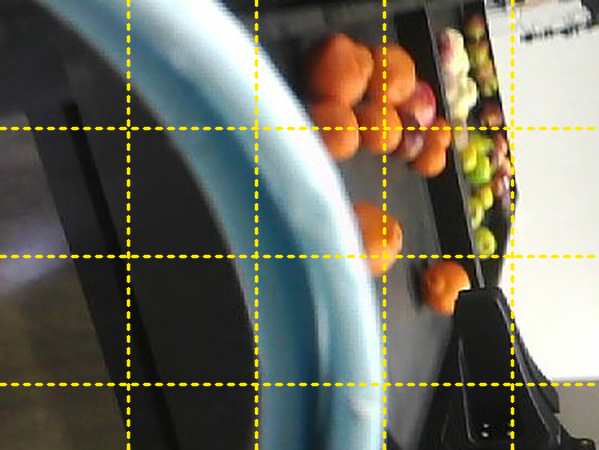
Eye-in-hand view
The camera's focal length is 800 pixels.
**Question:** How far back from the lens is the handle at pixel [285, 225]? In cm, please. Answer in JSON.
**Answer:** {"result_cm": 7.3}

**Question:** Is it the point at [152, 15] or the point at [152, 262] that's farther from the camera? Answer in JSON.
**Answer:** {"result": "point at [152, 262]"}

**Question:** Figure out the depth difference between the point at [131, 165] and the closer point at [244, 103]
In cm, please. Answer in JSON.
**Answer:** {"result_cm": 65.2}

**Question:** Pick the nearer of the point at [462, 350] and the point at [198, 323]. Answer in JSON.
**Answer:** {"result": "point at [462, 350]"}

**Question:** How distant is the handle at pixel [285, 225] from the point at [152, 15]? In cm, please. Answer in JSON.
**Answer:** {"result_cm": 2.2}

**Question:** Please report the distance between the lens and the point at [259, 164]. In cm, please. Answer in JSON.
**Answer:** {"result_cm": 7.1}

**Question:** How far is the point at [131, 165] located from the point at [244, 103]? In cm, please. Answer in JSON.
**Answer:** {"result_cm": 66.9}

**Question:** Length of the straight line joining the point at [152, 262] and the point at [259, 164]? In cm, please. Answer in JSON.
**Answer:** {"result_cm": 69.0}

